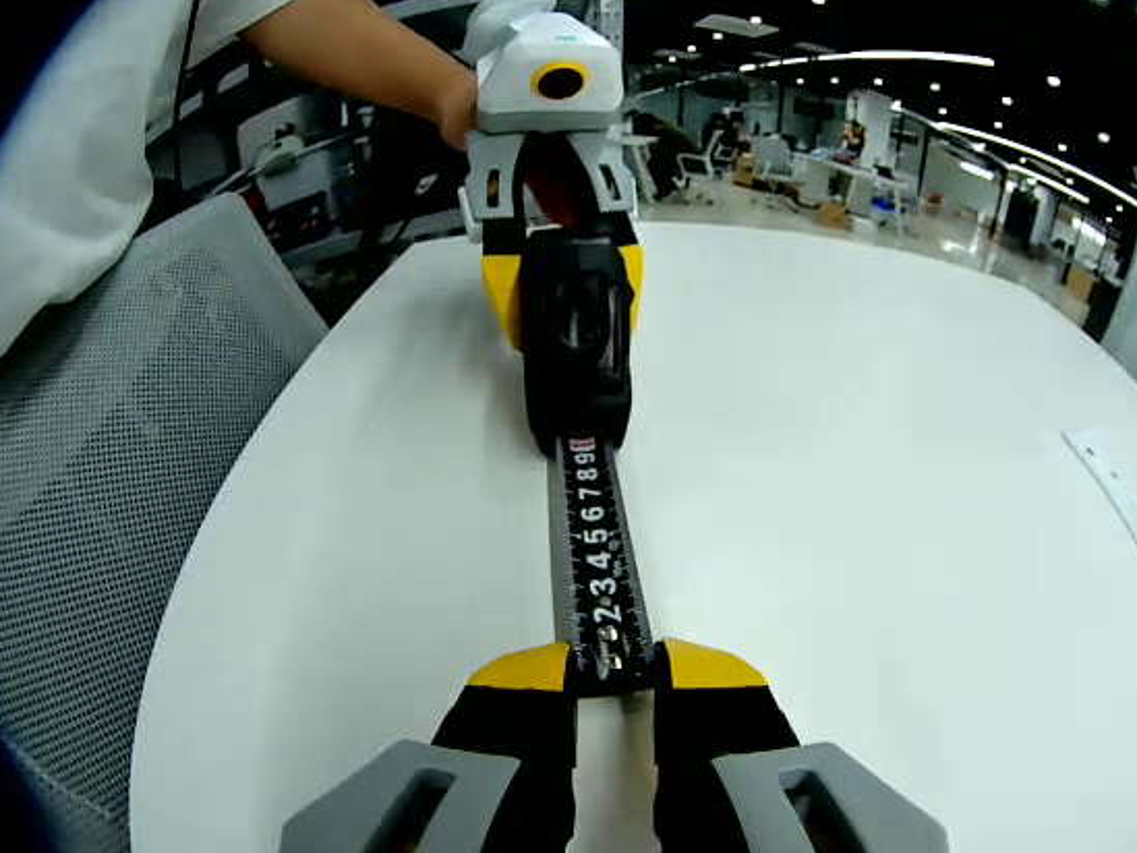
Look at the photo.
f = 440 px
narrower than 6 cm, the numbered blade? Yes.
